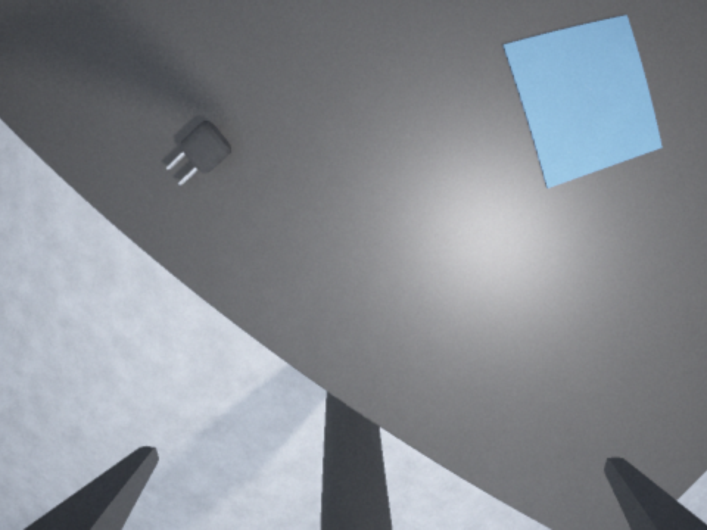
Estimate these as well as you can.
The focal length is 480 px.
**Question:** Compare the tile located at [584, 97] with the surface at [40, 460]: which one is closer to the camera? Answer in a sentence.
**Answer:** The tile located at [584, 97] is nearer the lens.

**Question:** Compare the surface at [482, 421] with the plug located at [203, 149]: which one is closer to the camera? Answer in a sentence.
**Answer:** The plug located at [203, 149] is nearer the lens.

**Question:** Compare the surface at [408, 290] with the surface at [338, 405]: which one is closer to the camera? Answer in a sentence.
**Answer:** The surface at [408, 290] is nearer the lens.

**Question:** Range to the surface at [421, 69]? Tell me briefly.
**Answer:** Approximately 28.2 centimetres.

